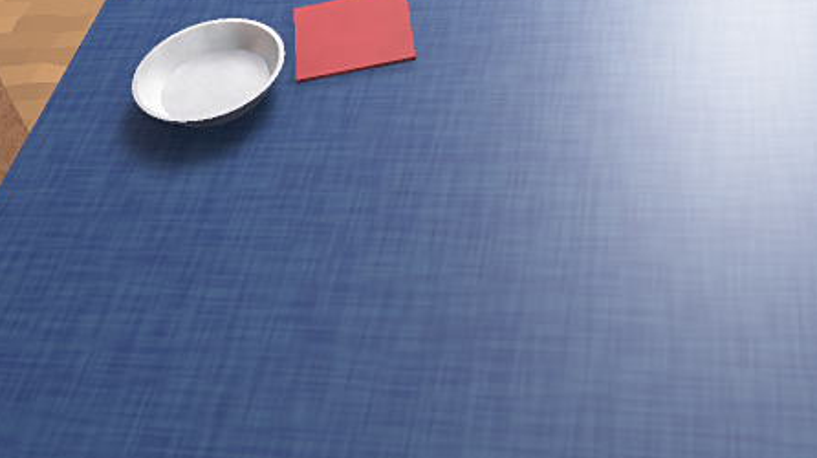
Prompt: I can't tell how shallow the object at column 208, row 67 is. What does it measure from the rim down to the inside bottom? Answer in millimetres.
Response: 18

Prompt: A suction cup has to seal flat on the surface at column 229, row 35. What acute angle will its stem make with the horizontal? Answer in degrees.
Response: 38

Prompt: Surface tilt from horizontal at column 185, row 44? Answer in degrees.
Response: 53

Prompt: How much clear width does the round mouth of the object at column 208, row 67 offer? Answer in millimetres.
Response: 117

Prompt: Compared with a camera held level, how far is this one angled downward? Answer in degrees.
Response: 46

